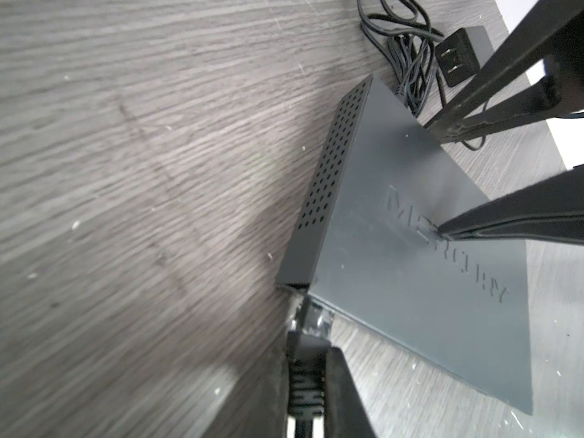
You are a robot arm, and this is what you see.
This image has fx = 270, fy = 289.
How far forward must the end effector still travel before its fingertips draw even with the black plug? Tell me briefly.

About 181 mm along the axis.

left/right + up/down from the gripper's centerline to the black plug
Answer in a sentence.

The offset is 130 mm to the right and 94 mm up.

